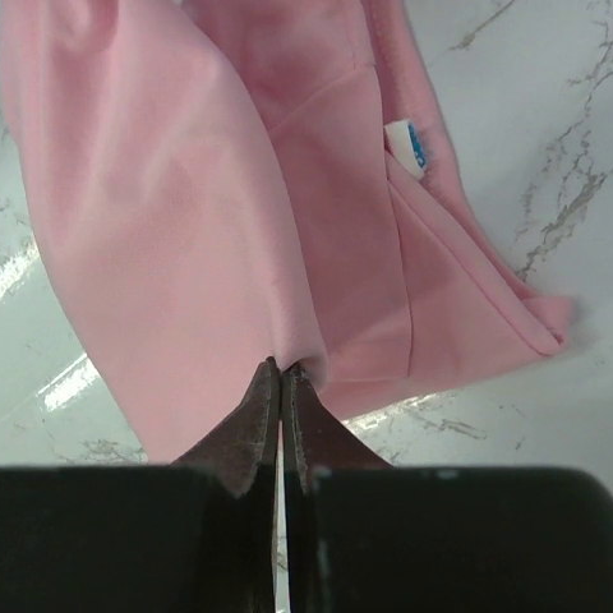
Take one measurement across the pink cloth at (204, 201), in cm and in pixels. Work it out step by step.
Real size ≈ 18.3 cm
Edge pixels: (39, 243), (448, 139)
Size in the image = sqrt((448 - 39)^2 + (243 - 139)^2) = 422 px
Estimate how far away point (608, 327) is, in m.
0.185
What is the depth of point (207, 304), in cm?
19.3
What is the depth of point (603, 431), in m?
0.190
